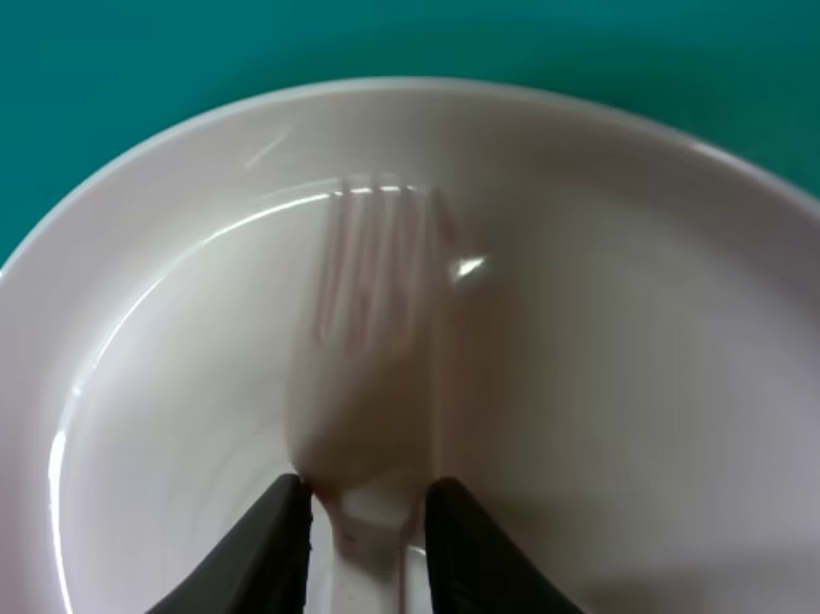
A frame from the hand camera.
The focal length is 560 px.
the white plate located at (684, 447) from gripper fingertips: 5 centimetres
